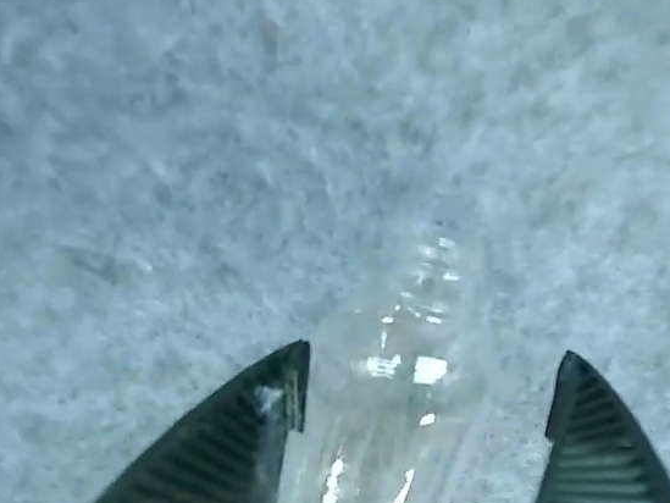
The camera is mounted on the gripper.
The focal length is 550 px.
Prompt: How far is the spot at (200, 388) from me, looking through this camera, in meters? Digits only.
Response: 0.153

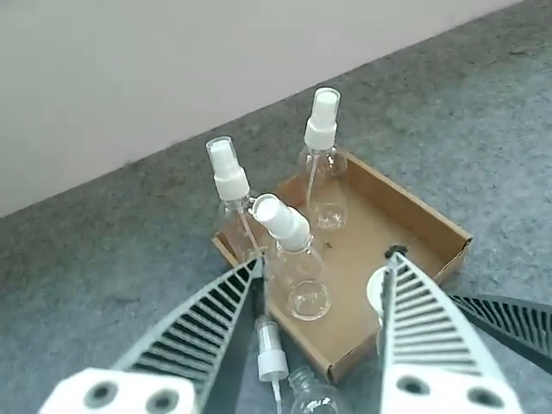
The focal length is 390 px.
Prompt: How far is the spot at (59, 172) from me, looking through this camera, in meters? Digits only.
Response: 0.469

